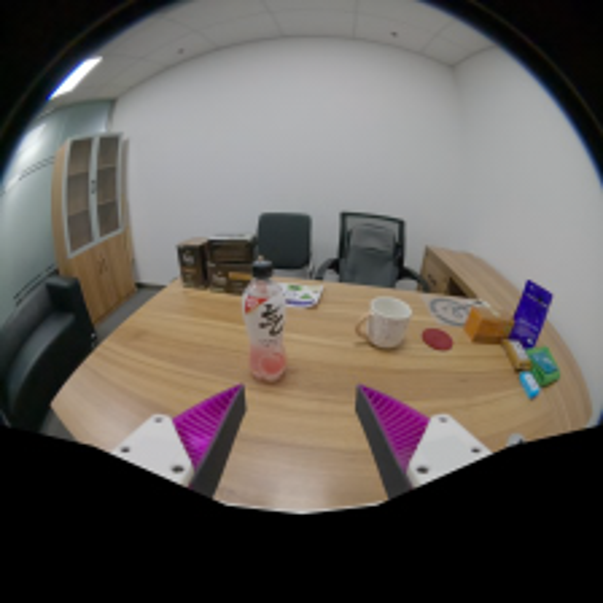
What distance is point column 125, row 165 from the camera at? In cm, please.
Roughly 155.4 cm.

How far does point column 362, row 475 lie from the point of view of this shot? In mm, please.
Roughly 242 mm.

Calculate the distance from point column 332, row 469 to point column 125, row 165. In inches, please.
Roughly 109.9 in.

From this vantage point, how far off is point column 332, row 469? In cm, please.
Roughly 25.3 cm.

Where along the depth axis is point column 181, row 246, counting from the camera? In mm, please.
Roughly 643 mm.

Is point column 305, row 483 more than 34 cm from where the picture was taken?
No.

